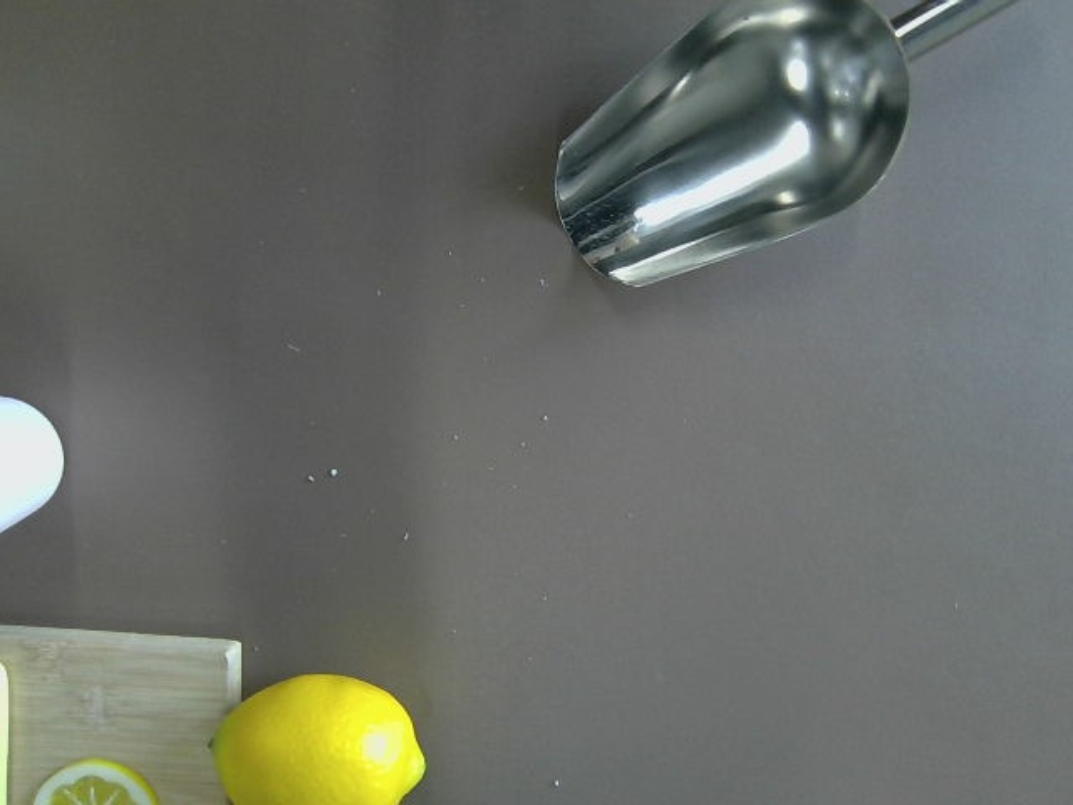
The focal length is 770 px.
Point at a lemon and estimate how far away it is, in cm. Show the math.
Pixel: (321, 742)
Edges: (215, 739), (416, 739)
Span in the image = 416 - 215 = 201 px
Real span ≈ 8.7 cm
Distance from the camera = focal length * real span / span in the image = 770 * 8.7 / 201 = 33.3 cm
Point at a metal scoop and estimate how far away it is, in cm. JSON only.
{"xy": [738, 136], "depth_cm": 32.4}
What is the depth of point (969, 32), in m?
0.349
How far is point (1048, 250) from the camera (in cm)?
36.0
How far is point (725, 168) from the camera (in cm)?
32.7
